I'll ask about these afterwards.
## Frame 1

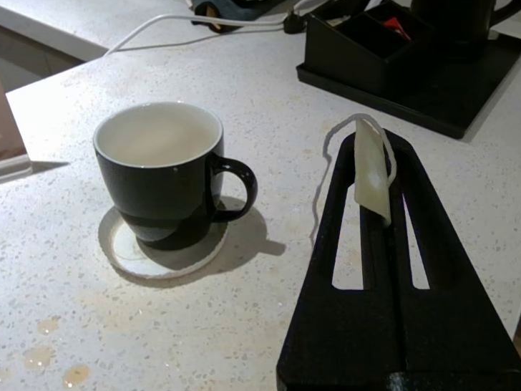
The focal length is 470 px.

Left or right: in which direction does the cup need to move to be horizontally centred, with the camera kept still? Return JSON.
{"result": "right"}
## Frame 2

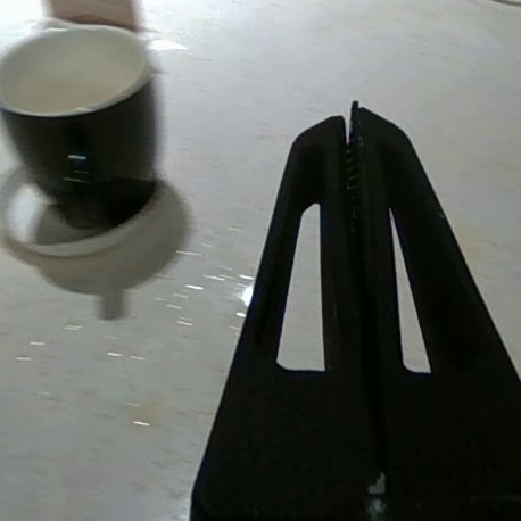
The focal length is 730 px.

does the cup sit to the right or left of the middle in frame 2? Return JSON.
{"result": "left"}
